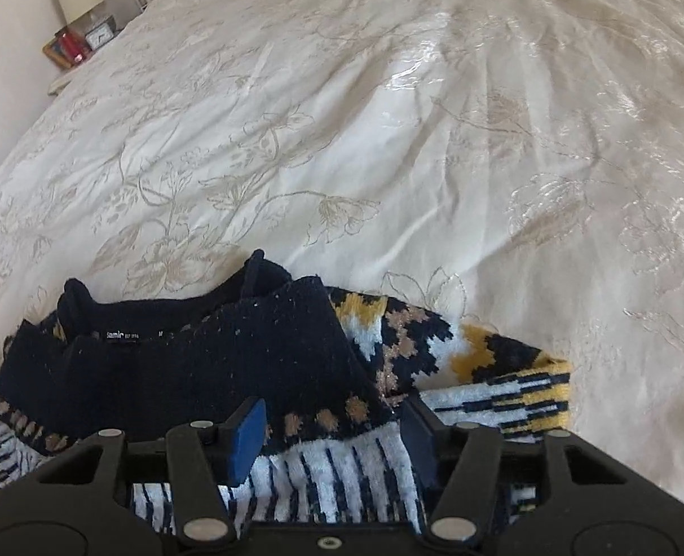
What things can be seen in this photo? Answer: A patterned knit garment, a bed with a floral cover, a few small items by the wall with what looks like a lampshade, and a black gripper.
Distance of the lamp @ (79,1) from the lens? No need to be exact. Answer: 1171 millimeters
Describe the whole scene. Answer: A knit garment with bold patterns is laid out on a bed covered with a shiny floral bedspread. The two-fingered gripper reaches in from the bottom of the view, over the garment. A few small items sit near the wall in the top left corner.
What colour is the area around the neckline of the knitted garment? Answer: Black or very dark navy
Compare the sweater @ (213,357) with the surface at (176,46): which one is closer to the camera? Answer: the sweater @ (213,357)
Please compute the straight-line distance between the sweater @ (213,357) and the surface at (565,271). No need to be exact. Answer: 187 millimeters
